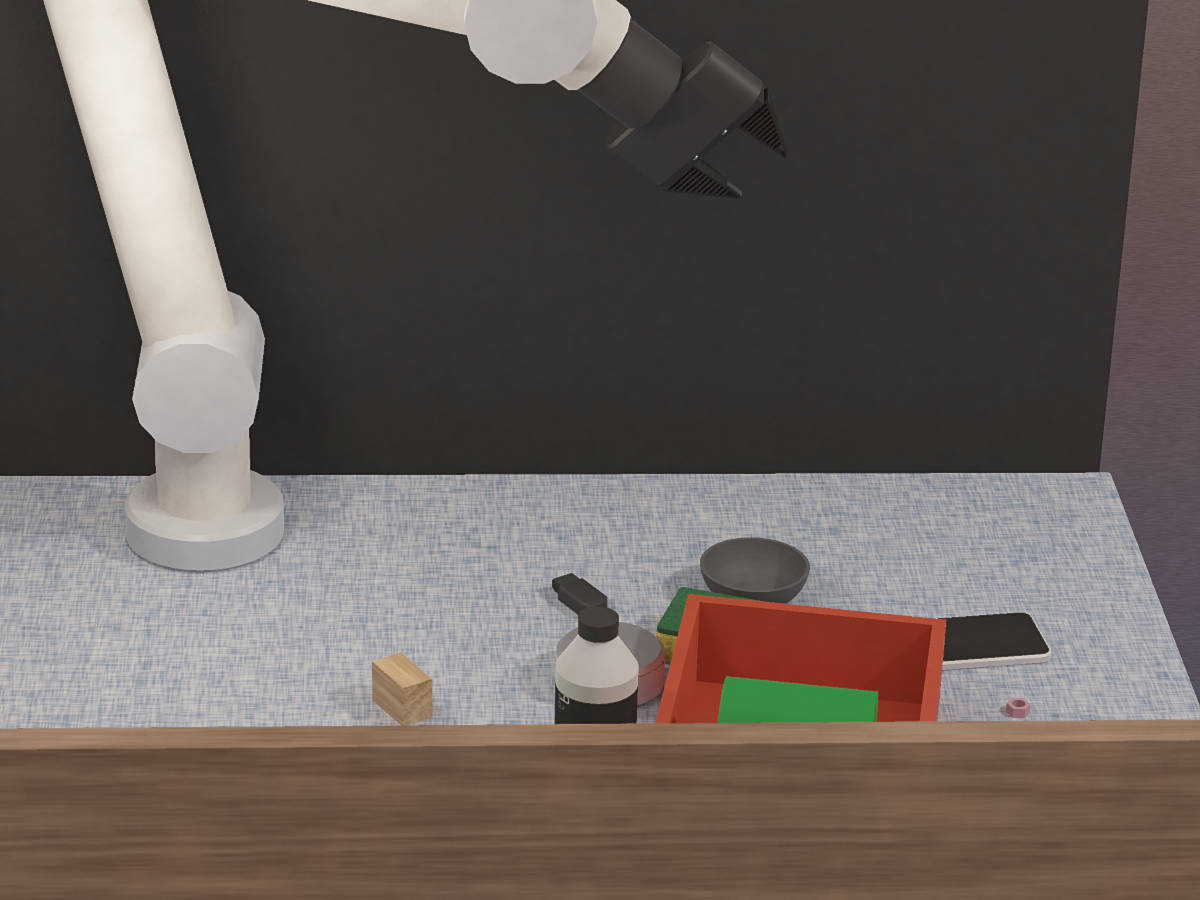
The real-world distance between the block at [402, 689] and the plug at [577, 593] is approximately 23 cm.
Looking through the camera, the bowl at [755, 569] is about 287 cm away.
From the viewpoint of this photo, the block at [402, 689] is 265 cm away.
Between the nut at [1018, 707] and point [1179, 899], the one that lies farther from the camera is the nut at [1018, 707].
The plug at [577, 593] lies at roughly 282 cm from the camera.
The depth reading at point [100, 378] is 306 cm.
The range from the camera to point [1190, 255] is 574 cm.
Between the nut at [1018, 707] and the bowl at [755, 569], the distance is 28 cm.
